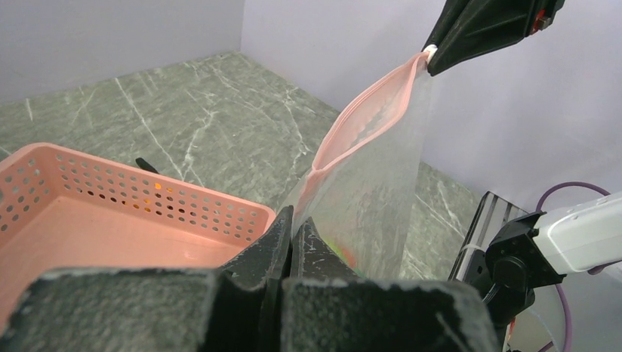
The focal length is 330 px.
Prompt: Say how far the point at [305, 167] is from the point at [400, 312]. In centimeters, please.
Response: 56.0 cm

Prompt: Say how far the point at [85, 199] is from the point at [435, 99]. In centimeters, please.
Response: 61.6 cm

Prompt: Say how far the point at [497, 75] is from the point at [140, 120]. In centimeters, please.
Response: 63.7 cm

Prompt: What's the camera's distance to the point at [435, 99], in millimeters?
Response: 651 mm

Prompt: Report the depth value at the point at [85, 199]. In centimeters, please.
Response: 41.8 cm

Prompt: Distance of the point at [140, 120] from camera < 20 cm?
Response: no

